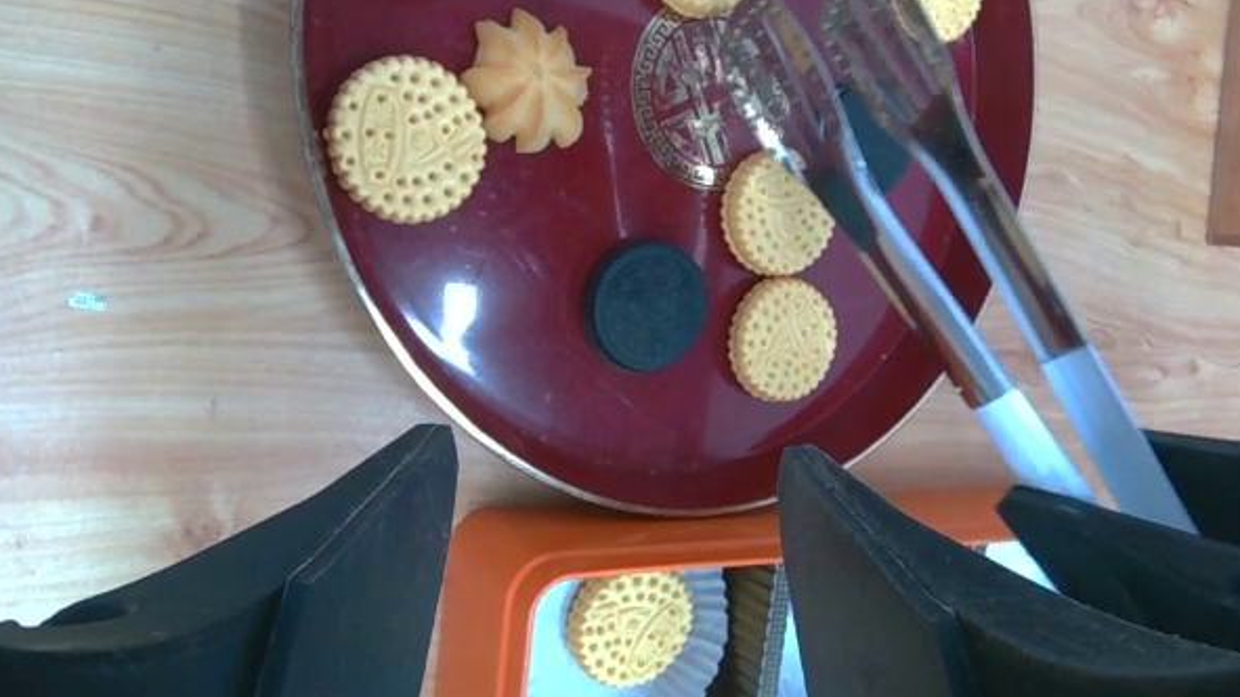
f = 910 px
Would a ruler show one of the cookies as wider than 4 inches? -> no
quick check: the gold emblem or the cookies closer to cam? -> Should be the cookies.
